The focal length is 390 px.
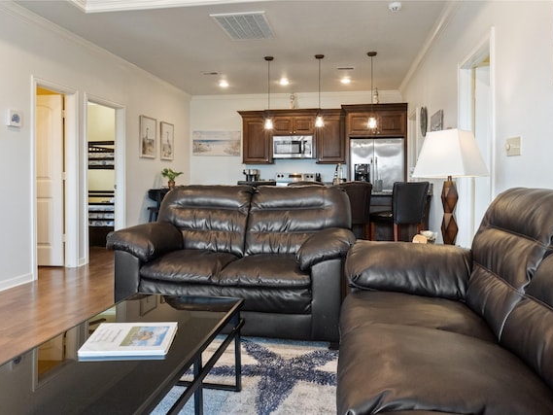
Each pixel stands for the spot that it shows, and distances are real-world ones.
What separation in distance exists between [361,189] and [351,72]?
2815mm

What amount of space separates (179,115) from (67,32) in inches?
126

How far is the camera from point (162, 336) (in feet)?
4.62

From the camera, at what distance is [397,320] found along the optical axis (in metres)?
1.41

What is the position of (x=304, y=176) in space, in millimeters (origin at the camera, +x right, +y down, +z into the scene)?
(542, -599, 7534)

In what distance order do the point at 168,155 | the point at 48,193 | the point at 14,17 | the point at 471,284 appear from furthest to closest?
1. the point at 168,155
2. the point at 48,193
3. the point at 14,17
4. the point at 471,284

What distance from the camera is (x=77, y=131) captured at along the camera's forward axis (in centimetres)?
476

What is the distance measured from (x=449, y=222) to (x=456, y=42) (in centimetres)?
198

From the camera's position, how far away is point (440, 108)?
14.3 ft

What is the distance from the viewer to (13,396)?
1.07 metres

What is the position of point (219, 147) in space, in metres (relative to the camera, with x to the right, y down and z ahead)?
(-1.19, -1.25, 8.10)

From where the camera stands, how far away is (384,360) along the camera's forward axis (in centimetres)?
105

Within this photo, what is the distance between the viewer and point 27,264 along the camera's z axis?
4077 millimetres

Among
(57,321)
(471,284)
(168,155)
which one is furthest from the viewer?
(168,155)

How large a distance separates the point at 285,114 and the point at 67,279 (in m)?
4.69

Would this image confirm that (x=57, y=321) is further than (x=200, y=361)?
Yes

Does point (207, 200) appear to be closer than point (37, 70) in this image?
Yes

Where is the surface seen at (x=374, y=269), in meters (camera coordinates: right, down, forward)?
(0.47, 0.30, 1.86)

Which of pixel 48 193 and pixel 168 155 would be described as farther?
pixel 168 155

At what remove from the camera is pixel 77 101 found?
474 centimetres

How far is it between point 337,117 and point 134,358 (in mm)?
6492

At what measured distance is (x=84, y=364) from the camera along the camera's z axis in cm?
124

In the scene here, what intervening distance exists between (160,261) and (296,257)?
0.89 meters
